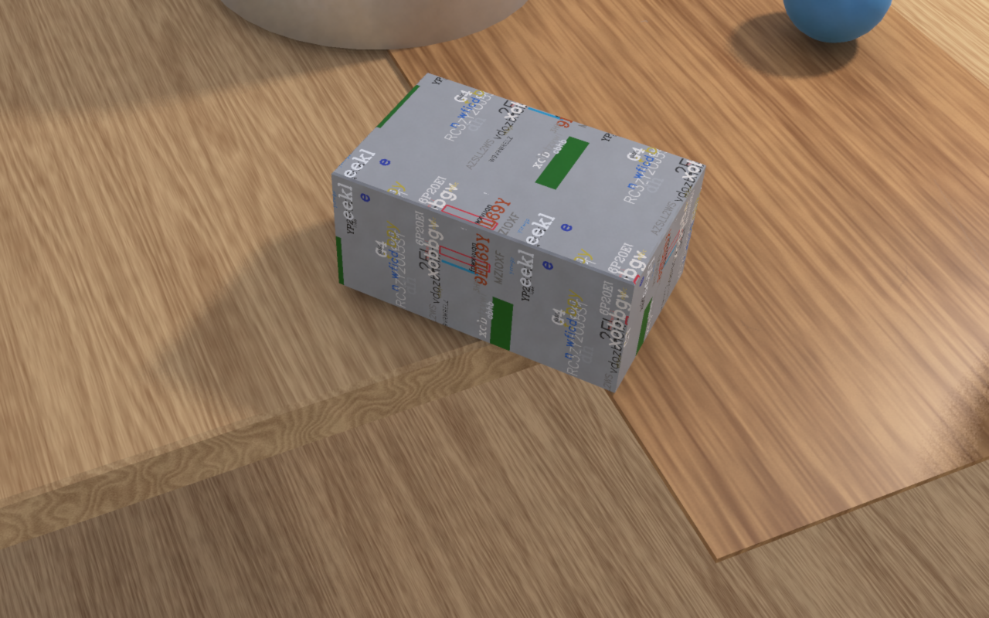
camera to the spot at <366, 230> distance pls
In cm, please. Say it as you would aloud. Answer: Forty-six centimetres.
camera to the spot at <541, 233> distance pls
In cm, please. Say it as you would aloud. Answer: Forty-three centimetres.
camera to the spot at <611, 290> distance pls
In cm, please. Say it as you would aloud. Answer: Forty-two centimetres.
